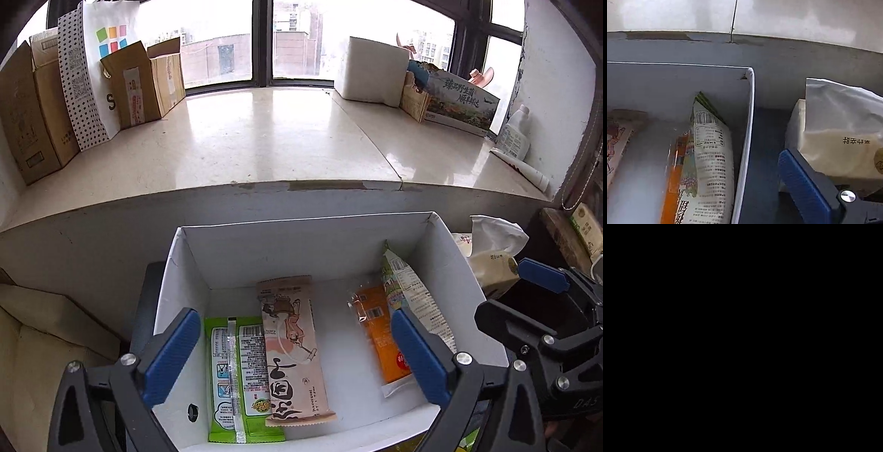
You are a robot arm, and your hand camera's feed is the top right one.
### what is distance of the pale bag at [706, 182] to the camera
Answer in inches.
8.2in

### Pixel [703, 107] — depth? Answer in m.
0.246m

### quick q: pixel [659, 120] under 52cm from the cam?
Yes

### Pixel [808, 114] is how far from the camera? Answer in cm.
21.6cm

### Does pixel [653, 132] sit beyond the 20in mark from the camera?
No

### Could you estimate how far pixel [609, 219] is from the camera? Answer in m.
0.216m

